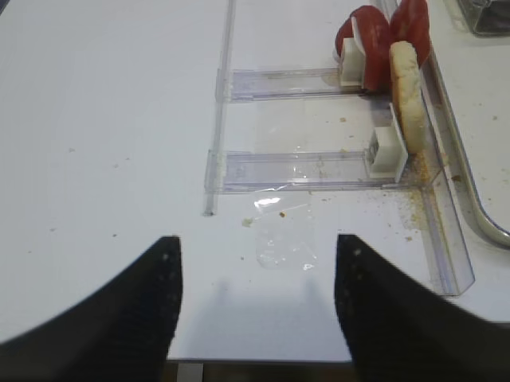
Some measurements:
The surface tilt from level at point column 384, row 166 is 87°.
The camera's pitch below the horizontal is 59°.
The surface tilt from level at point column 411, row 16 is 59°.
